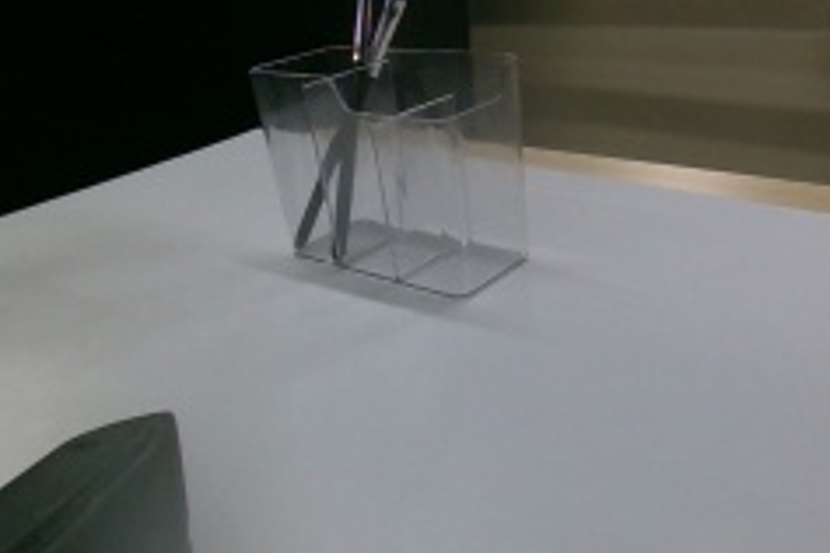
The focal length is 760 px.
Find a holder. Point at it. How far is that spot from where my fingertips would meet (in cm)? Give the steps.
Where the fingertips would meet: at (546, 431), depth ≈ 11.2 cm
Holder: at (400, 162), depth ≈ 34.0 cm
Forward = object depth − fingertip depth = 34.0 − 11.2 = 22.8 cm
Right of the fingertips ≈ -4.7 cm
Down from the fingertips ≈ -10.7 cm
Total distance = √(forward² + right² + down²) = √(22.8² + (-4.7)² + (-10.7)²) = 25.6 cm
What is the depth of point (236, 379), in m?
0.32
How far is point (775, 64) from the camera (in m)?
1.38
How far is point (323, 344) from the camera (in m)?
0.34
